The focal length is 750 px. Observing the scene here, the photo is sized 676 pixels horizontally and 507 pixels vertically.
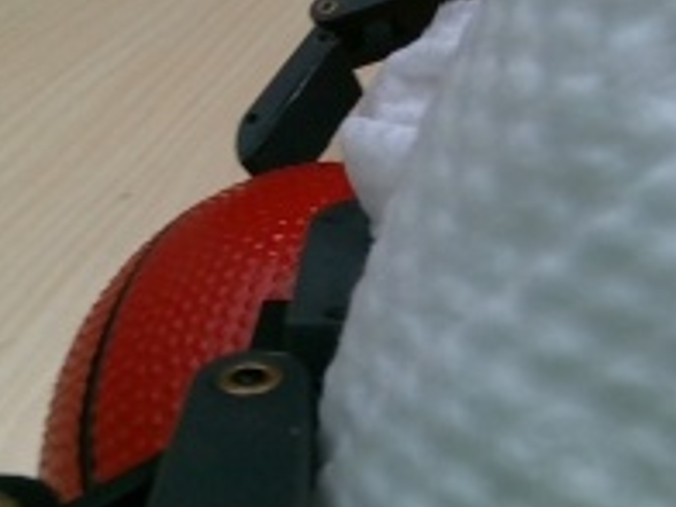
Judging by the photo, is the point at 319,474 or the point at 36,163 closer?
the point at 319,474

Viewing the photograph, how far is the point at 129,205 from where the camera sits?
315 millimetres

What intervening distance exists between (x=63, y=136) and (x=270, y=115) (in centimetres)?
20.0

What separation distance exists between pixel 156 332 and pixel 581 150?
0.081 m

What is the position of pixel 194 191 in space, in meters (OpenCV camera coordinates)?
(-0.061, -0.027, 0.324)

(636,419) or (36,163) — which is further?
(36,163)

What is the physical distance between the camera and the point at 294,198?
141 mm

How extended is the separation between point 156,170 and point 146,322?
0.721 ft

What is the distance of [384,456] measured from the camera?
68 millimetres

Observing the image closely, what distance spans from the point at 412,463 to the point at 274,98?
0.130 meters

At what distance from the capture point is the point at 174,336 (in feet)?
0.384

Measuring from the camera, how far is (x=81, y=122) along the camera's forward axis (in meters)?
0.355

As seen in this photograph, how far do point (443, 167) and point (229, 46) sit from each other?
1.208ft

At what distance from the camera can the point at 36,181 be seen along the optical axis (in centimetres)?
32.4

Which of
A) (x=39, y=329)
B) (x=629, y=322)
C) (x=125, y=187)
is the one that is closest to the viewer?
(x=629, y=322)

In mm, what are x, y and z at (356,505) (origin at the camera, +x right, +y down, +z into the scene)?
(2, 23, 70)

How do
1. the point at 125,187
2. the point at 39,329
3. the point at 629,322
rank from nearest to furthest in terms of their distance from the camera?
the point at 629,322
the point at 39,329
the point at 125,187

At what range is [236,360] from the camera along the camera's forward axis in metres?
0.080

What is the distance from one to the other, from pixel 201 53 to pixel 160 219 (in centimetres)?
13.3

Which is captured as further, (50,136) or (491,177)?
(50,136)

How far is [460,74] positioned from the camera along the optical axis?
6.7 centimetres

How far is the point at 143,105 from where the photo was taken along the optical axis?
1.202ft

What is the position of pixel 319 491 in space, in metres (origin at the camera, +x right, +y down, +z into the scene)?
(-0.002, 0.023, 0.074)
